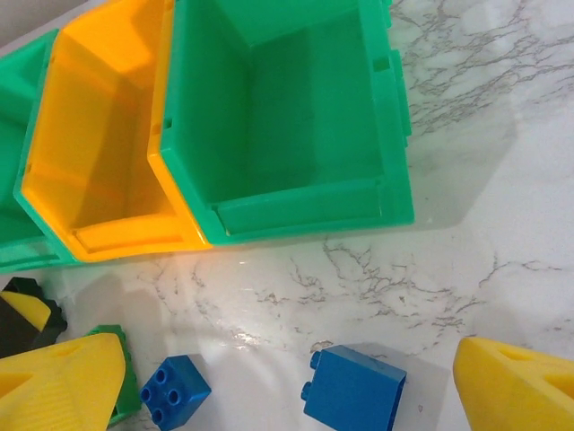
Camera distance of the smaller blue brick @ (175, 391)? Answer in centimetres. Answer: The range from the camera to the smaller blue brick @ (175, 391) is 21.2 centimetres.
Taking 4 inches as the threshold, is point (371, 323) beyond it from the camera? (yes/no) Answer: yes
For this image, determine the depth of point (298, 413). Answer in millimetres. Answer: In this image, the depth of point (298, 413) is roughly 201 millimetres.
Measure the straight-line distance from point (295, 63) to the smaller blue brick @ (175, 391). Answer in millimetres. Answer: As the crow flies, point (295, 63) to the smaller blue brick @ (175, 391) is 237 millimetres.
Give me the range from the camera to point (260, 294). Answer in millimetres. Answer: Point (260, 294) lies at roughly 231 millimetres from the camera.
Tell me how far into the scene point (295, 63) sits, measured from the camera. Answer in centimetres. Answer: Seen from the camera, point (295, 63) lies at a depth of 26.3 centimetres.
